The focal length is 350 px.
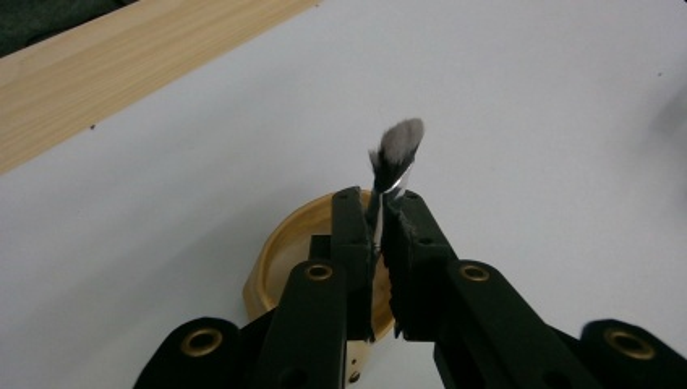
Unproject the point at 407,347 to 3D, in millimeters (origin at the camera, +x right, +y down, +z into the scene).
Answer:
(41, 97, 219)

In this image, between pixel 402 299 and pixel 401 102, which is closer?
pixel 402 299

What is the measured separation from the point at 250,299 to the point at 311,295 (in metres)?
0.152

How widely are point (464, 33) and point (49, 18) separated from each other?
1255mm

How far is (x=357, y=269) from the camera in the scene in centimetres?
8.3

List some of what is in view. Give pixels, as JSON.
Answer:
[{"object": "brush", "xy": [396, 154]}]

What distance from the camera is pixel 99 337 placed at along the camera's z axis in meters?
0.188

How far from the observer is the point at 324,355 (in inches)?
2.07

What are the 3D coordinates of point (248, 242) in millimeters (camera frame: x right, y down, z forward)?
(-59, 31, 222)

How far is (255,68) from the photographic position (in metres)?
0.268

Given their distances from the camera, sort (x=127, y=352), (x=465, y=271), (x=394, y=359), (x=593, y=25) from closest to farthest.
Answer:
(x=465, y=271) → (x=127, y=352) → (x=394, y=359) → (x=593, y=25)

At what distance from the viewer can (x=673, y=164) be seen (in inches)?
12.73

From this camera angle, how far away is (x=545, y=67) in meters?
0.334

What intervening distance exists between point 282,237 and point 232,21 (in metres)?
0.240

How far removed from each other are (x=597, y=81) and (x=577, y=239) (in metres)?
0.174

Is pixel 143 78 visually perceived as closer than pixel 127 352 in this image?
No

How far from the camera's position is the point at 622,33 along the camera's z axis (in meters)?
0.377

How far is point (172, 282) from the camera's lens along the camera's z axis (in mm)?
205
